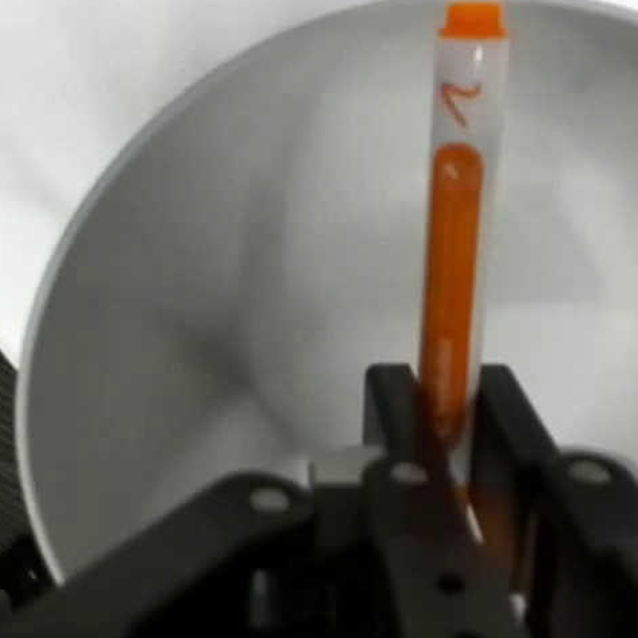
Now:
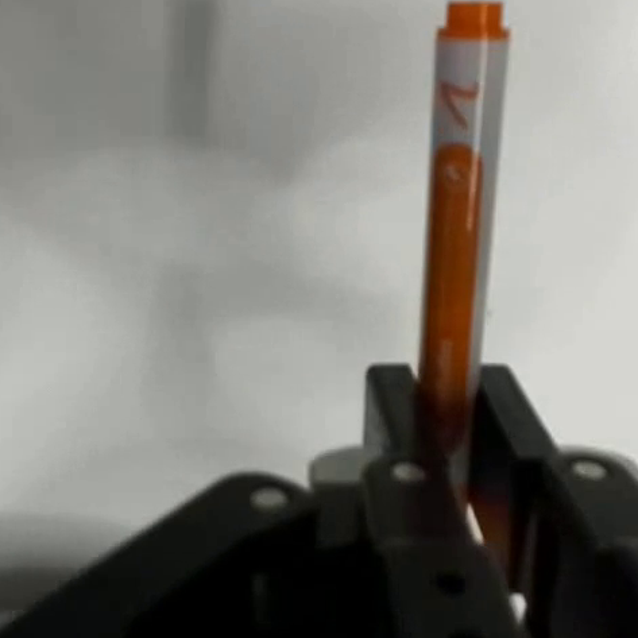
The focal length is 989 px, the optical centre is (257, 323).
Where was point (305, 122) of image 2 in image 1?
out of view
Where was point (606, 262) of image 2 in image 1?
out of view
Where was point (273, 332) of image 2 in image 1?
out of view
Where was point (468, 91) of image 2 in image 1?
moved
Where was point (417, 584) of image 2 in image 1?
on the gripper
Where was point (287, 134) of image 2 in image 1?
out of view
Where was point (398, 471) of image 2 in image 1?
on the gripper
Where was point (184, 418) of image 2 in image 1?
out of view
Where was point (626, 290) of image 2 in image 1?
out of view
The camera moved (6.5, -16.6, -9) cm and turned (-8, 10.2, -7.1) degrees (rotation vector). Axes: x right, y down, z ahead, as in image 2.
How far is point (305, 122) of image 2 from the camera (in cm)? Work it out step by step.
Match in image 1: out of view, so can't triangulate
Depth ≈ 25.4 cm
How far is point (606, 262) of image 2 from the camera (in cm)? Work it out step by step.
Match in image 1: out of view, so can't triangulate
Depth ≈ 28.5 cm
